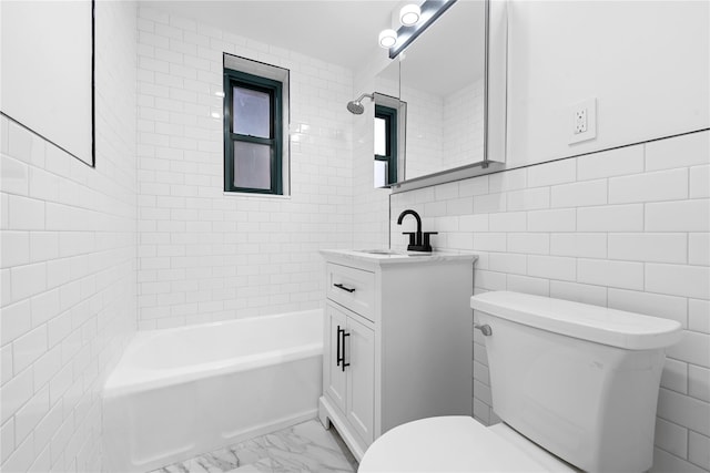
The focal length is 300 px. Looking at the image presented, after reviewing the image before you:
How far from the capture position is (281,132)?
2.51 meters

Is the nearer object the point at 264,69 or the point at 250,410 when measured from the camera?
the point at 250,410

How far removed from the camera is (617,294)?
0.92 metres

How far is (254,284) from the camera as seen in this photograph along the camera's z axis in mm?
2318

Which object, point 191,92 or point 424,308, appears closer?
point 424,308

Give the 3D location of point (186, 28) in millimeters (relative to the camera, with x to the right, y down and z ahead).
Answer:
(-1158, -1437, 2041)

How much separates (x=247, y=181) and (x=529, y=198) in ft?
6.72

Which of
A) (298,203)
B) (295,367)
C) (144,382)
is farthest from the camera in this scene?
(298,203)

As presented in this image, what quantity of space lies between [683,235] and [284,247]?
2.19m

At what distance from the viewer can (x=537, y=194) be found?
113cm

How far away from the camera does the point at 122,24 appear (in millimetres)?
1564

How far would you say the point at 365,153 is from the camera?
7.98 feet

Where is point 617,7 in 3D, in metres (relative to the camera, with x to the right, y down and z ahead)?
(0.81, -0.71, 0.92)

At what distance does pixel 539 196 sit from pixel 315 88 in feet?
6.66

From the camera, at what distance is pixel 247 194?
2270mm

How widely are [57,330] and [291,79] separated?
7.27ft

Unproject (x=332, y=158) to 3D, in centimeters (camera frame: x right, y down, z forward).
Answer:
(-20, -67, 256)

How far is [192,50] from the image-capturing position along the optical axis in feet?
6.77

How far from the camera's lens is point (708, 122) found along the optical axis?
0.74 metres

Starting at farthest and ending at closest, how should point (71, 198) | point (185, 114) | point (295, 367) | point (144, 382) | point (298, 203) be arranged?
point (298, 203), point (185, 114), point (295, 367), point (144, 382), point (71, 198)

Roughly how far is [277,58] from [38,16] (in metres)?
1.82

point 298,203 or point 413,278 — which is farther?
point 298,203

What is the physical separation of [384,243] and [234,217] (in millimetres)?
1143
